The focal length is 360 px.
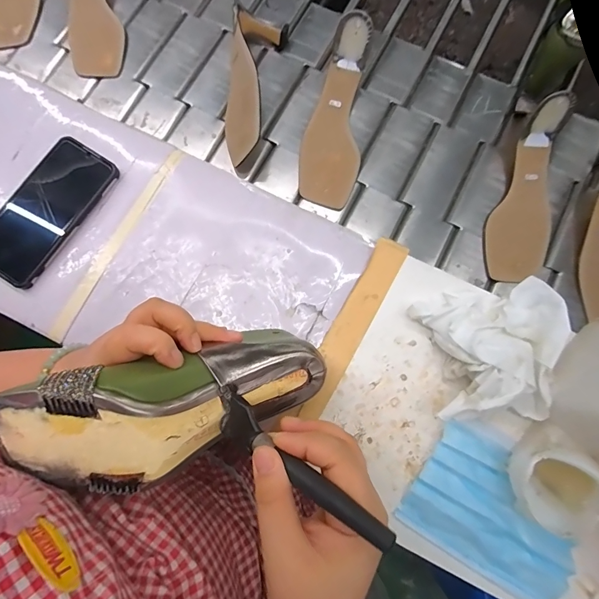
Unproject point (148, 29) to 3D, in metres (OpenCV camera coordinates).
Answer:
(-0.209, -0.375, 0.497)

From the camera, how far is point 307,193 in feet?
1.473

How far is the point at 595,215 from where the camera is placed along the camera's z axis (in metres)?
0.435

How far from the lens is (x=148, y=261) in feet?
1.256

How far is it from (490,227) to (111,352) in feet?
1.414

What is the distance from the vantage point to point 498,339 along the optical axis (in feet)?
1.070

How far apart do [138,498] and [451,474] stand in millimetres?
266

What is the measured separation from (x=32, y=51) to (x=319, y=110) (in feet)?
1.332

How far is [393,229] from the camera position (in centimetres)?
44.0

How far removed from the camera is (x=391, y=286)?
370 millimetres

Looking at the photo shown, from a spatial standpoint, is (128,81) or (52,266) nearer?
(52,266)

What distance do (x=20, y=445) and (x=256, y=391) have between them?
6.07 inches

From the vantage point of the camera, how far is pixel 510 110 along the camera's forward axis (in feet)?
1.558

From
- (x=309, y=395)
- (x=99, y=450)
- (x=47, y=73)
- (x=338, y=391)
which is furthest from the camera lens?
(x=47, y=73)

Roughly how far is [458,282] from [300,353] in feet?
0.628

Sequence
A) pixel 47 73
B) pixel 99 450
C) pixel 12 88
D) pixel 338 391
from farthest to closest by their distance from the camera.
1. pixel 47 73
2. pixel 12 88
3. pixel 338 391
4. pixel 99 450

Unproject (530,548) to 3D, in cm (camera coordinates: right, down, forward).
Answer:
(20.1, 21.7, 31.3)

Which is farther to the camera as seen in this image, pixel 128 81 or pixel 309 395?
pixel 128 81

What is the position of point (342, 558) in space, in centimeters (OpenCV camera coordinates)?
(2.3, 13.8, 19.1)

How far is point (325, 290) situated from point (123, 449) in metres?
0.224

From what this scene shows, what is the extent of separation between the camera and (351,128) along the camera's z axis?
464 mm

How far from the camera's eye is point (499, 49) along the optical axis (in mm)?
708

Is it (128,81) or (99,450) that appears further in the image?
(128,81)
